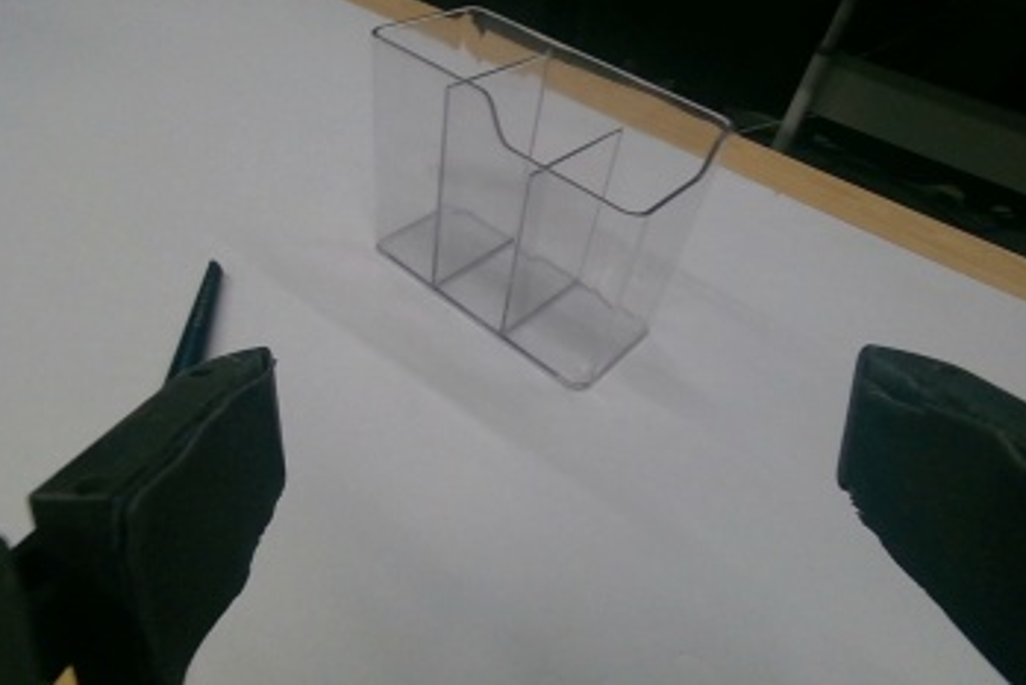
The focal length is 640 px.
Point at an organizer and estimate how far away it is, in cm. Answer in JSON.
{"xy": [595, 207], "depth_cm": 20.8}
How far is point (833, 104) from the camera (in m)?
1.538
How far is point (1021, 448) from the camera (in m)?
0.065
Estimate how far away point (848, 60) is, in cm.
148.7
